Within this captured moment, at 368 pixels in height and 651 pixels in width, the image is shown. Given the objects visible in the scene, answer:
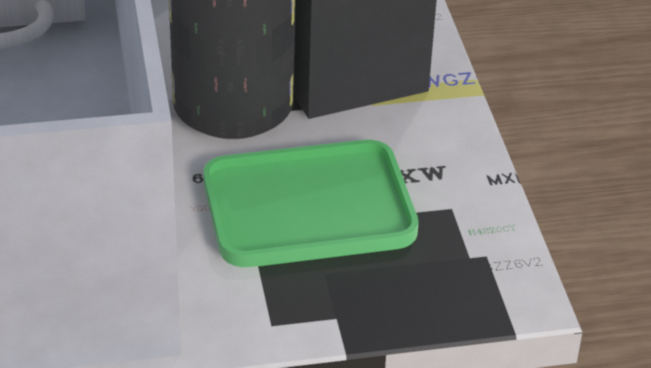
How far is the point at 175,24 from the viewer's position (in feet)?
3.443

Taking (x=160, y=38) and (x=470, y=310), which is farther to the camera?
(x=160, y=38)

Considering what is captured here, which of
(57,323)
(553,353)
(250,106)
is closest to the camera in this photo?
(57,323)

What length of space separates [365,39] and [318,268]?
16.8 cm

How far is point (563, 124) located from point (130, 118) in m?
1.736

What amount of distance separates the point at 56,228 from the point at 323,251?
0.645 feet

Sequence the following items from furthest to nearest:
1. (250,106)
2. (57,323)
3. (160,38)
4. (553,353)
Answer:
(160,38), (250,106), (553,353), (57,323)

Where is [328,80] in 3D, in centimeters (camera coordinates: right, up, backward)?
(0.2, 6.8, -109.4)

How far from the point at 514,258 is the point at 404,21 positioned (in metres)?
0.179

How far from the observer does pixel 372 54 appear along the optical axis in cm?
109.5

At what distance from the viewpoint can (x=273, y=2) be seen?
3.368 feet

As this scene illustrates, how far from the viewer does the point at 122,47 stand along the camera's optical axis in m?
1.146

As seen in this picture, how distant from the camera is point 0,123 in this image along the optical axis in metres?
1.093

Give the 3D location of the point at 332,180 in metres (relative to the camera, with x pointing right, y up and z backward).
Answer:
(0.004, 0.002, -1.059)

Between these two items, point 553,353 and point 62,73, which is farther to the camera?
point 62,73

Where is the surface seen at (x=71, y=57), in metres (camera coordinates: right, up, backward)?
(-0.175, 0.087, -1.149)

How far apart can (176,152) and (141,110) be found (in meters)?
0.127

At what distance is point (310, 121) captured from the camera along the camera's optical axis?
1109 mm

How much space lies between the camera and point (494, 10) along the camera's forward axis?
273.0 centimetres

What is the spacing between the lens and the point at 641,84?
2.590 m

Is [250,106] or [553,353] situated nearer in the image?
[553,353]

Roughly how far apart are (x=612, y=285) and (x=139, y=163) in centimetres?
149.0

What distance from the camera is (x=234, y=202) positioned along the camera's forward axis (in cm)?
104.1
